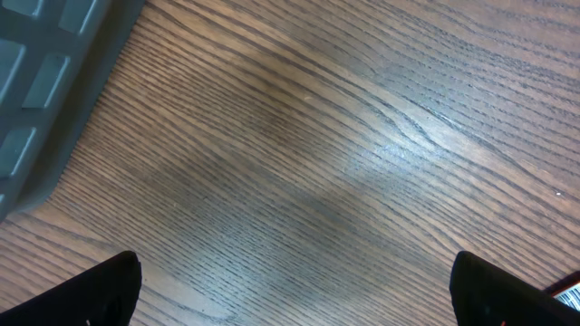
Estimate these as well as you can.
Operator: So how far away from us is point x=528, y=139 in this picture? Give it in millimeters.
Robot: 157 mm
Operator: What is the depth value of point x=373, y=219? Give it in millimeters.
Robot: 170 mm
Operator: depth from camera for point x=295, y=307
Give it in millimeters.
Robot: 180 mm
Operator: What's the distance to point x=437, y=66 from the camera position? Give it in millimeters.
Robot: 157 mm
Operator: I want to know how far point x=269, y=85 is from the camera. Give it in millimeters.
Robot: 167 mm
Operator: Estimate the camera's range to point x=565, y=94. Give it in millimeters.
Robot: 153 mm
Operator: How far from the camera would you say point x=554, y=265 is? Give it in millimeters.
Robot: 163 mm
